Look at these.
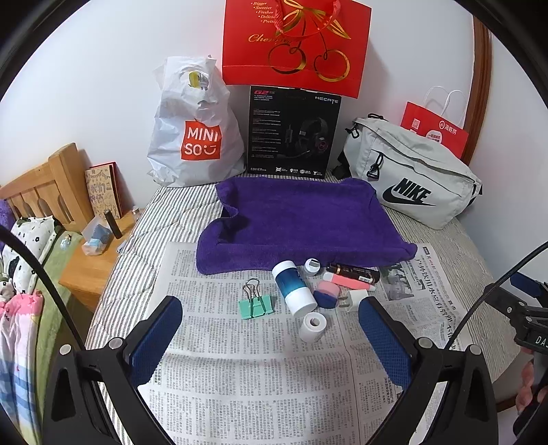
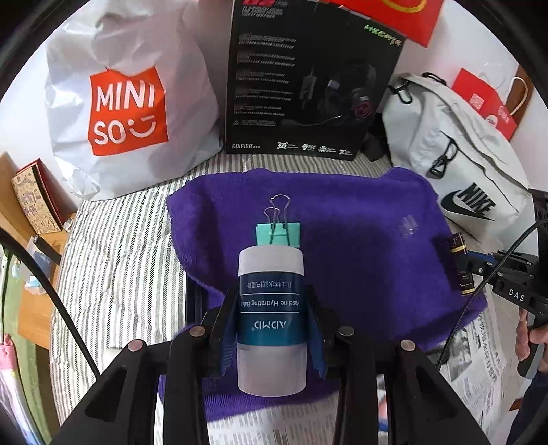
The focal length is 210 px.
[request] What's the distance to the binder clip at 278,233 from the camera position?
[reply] 200 mm
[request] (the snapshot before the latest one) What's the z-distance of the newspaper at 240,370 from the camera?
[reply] 208 mm
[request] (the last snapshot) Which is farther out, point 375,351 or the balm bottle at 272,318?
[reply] the balm bottle at 272,318
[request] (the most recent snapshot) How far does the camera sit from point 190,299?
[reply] 145 mm
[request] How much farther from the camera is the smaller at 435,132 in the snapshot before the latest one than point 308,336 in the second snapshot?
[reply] 315 mm
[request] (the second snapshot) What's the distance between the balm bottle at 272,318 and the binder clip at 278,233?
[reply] 122 mm
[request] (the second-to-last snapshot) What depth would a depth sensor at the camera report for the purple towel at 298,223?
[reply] 400 mm
